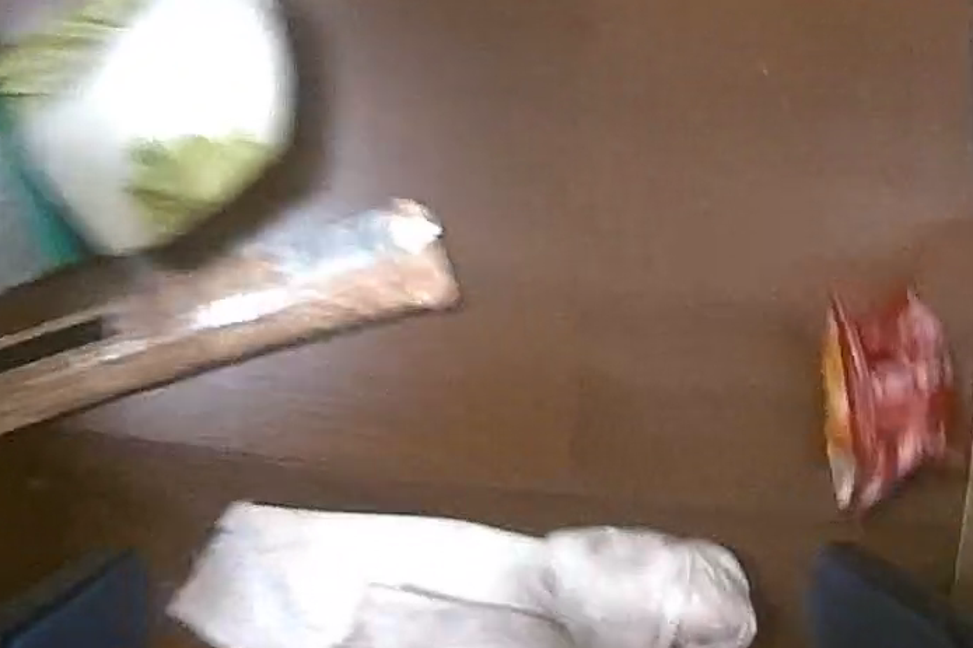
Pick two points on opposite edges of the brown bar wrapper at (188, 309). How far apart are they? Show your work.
Physical size: about 2.9 cm
Edges: (177, 272), (206, 371)
Apparent size = sqrt((206 - 177)^2 + (371 - 272)^2) = 103 px
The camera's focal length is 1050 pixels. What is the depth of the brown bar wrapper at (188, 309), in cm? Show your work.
Depth = focal length * physical size / apparent size = 1050 * 2.9 / 103 = 29.6 cm
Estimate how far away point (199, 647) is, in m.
0.277
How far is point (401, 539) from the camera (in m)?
0.265
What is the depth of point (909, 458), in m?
0.265
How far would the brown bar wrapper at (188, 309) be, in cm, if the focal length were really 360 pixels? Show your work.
Depth = focal length * physical size / apparent size = 360 * 2.9 / 103 = 10.1 cm
